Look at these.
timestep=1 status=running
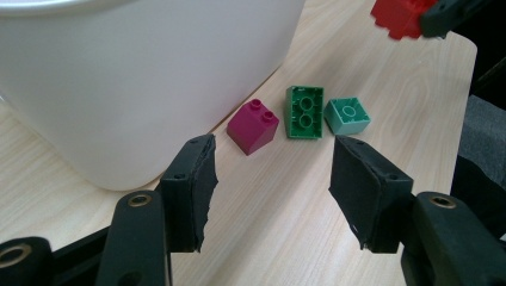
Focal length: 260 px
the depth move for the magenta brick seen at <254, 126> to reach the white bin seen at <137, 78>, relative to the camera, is closer
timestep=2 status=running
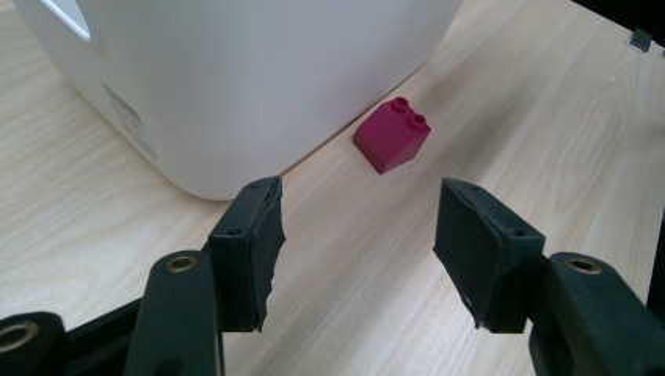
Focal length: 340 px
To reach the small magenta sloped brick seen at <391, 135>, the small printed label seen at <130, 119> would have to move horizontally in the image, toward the right.
